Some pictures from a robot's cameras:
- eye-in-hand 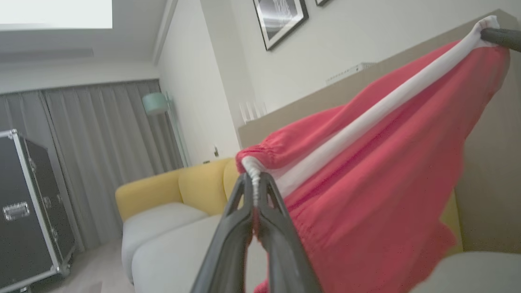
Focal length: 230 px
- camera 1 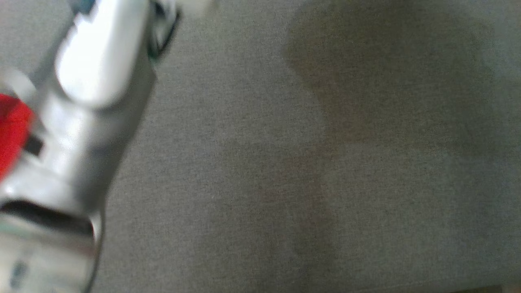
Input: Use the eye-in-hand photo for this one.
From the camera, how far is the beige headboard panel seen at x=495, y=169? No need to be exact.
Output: Somewhere near 2 feet.
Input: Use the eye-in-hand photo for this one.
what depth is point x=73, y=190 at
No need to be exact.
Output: Roughly 9 feet from the viewpoint.
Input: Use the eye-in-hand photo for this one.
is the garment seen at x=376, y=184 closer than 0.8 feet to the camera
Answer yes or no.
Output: Yes
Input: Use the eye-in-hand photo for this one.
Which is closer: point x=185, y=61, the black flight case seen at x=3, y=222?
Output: The black flight case seen at x=3, y=222 is the nearer one.
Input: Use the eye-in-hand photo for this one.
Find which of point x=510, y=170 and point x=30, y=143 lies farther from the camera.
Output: Point x=30, y=143, by depth.
